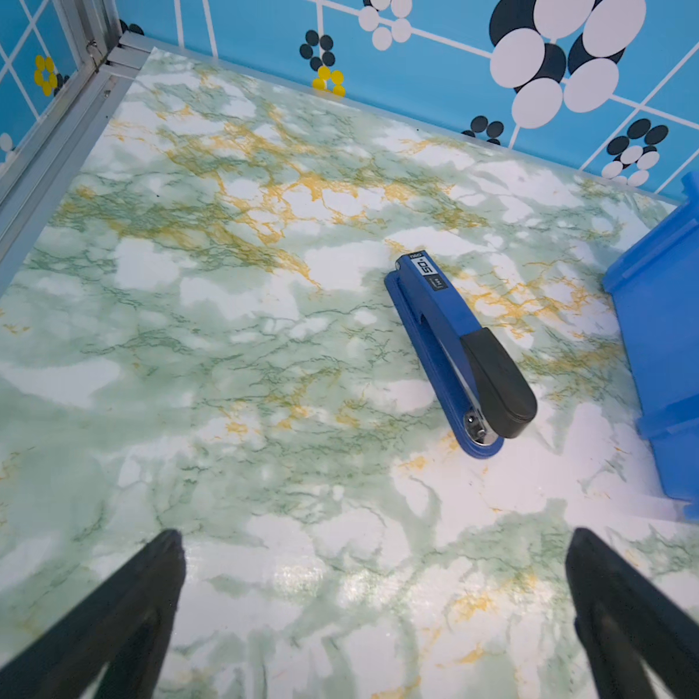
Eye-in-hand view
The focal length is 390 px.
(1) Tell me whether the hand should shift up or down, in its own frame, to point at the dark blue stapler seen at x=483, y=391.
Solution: In the gripper's frame, the vertical direction toward the dark blue stapler seen at x=483, y=391 is down.
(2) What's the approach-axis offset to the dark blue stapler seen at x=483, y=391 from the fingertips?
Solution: The dark blue stapler seen at x=483, y=391 is 143 millimetres ahead.
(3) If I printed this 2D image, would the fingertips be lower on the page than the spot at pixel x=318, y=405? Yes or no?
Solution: Yes.
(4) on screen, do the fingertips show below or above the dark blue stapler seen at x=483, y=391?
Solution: In the image, the fingertips are below the dark blue stapler seen at x=483, y=391.
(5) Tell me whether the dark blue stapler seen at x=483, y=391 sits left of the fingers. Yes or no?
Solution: no
